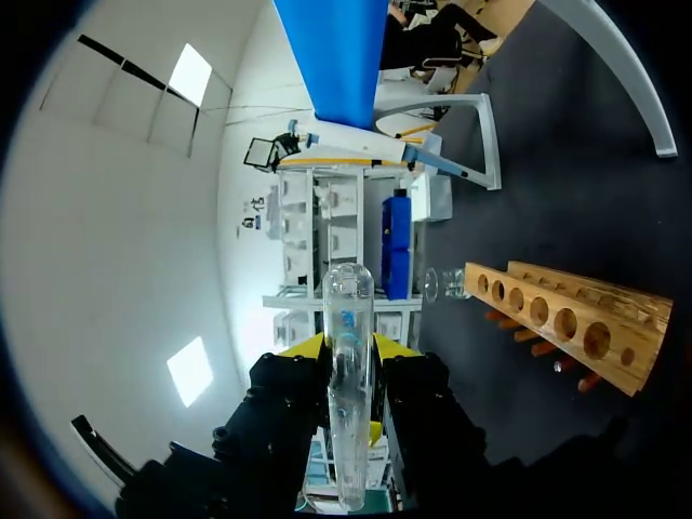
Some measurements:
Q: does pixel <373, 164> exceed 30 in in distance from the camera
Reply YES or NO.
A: YES
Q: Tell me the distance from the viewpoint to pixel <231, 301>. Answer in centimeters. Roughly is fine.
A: 251
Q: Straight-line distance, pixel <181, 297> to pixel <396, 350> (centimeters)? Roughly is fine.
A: 238
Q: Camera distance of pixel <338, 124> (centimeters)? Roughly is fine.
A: 24
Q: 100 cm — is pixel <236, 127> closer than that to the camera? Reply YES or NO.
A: NO
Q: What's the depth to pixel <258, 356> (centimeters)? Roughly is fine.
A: 259
